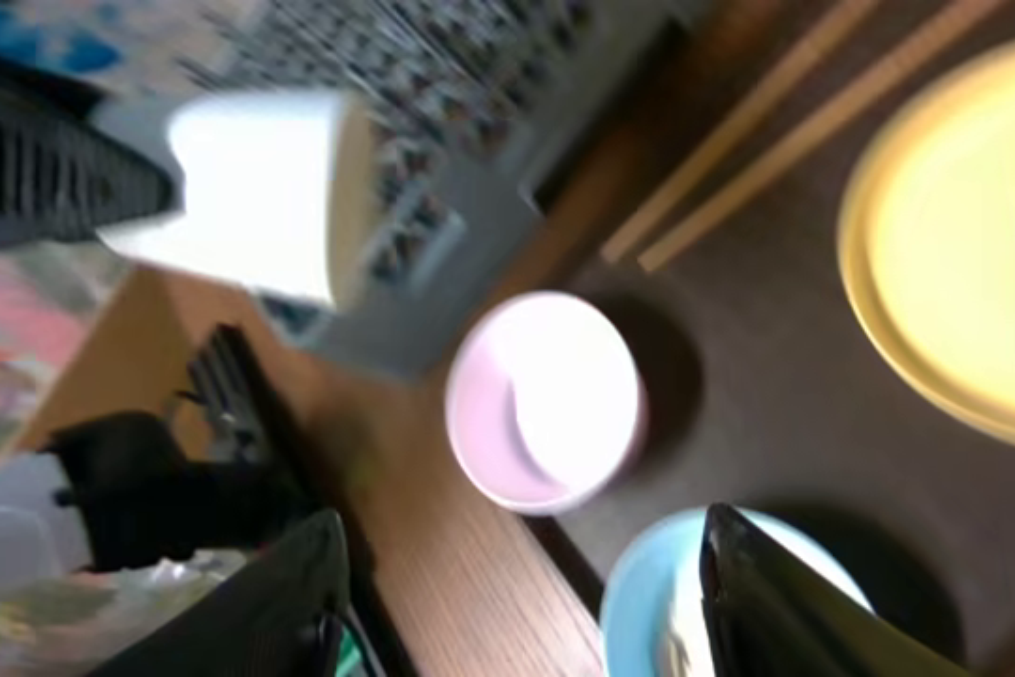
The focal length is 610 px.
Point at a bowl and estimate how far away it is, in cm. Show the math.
Location: (544, 388)
Opposite edges: (468, 477), (615, 330)
Size in the image = sqrt((615 - 468)^2 + (477 - 330)^2) = 208 px
Real size: about 11.9 cm
Distance from the camera = focal length * real size / size in the image = 610 * 11.9 / 208 = 34.9 cm
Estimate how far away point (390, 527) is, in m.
0.433
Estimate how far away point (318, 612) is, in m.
0.085
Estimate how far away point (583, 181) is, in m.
0.413
